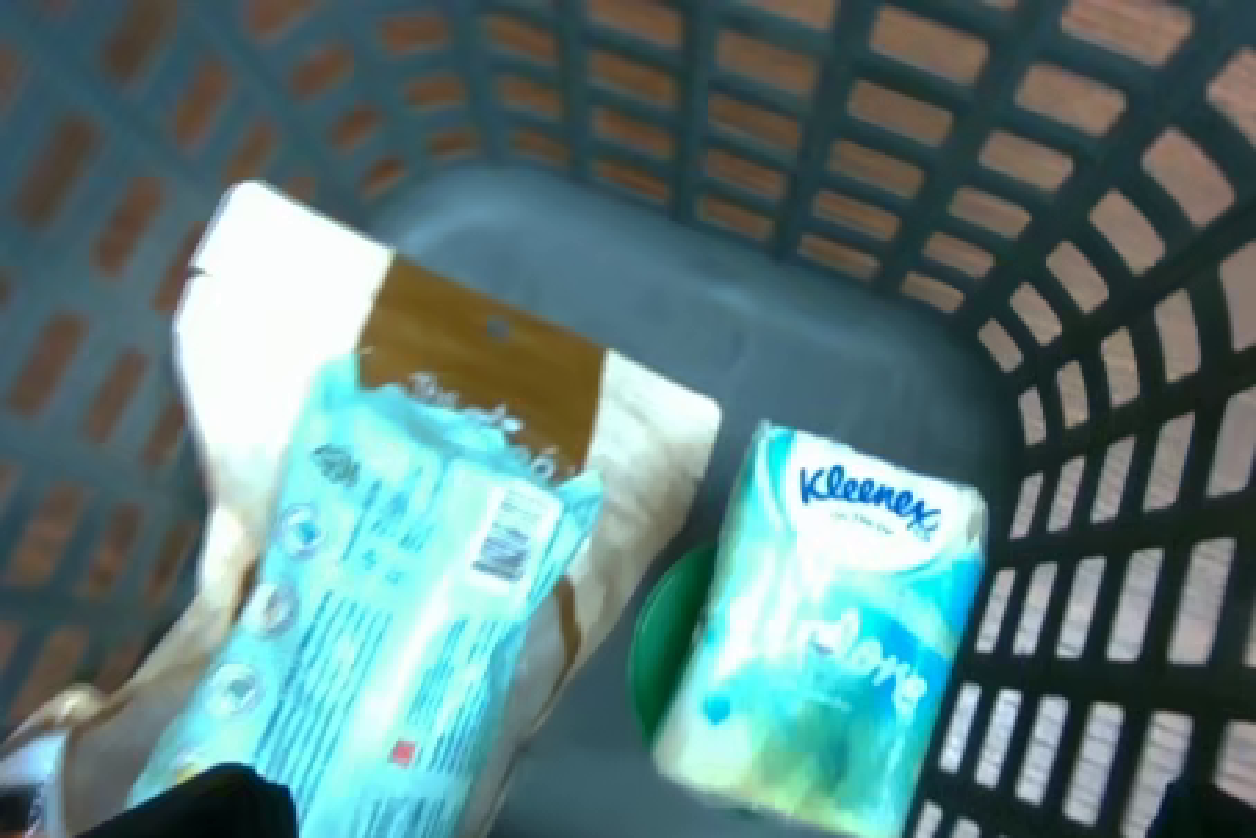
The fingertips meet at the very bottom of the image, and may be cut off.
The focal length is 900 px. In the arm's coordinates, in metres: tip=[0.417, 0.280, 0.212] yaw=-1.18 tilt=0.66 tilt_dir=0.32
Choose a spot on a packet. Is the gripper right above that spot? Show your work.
Packet: at (349, 701)
Spot straight below the gripper: (683, 757)
Gap right in the image ≈ -0.077 m
Gap up in the image ≈ 0.010 m
Image right, in the arm's axes = (cos(yaw), sin(yaw)) = (cos(-1.18), sin(-1.18)) = (0.381, -0.925)
Image up, in the arm's axes = (-sin(yaw), cos(yaw)) = (0.925, 0.381)
Move = gap right * image right + gap up * image up = -0.077 * (0.381, -0.925) + 0.010 * (0.925, 0.381) = (-0.020, 0.075) m
New position = tip + move = (0.417, 0.280) + (-0.020, 0.075) = (0.397, 0.355) m
Length of the move = sqrt((-0.020)^2 + 0.075^2) = 0.078 m
Lined up (within 0.02 m)? 0.078 >= 0.02, so no
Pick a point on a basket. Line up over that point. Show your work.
Basket: at (1135, 253)
Spot straight below the gripper: (683, 757)
Gap right in the image ≈ 0.107 m
Gap up in the image ≈ 0.116 m
Image right, in the arm's axes = (cos(yaw), sin(yaw)) = (cos(-1.18), sin(-1.18)) = (0.381, -0.925)
Image up, in the arm's axes = (-sin(yaw), cos(yaw)) = (0.925, 0.381)
Move = gap right * image right + gap up * image up = 0.107 * (0.381, -0.925) + 0.116 * (0.925, 0.381) = (0.148, -0.055) m
New position = tip + move = (0.417, 0.280) + (0.148, -0.055) = (0.565, 0.225) m
Length of the move = sqrt(0.148^2 + (-0.055)^2) = 0.158 m
Already lined up (within 0.02 m)? 0.158 >= 0.02, so no
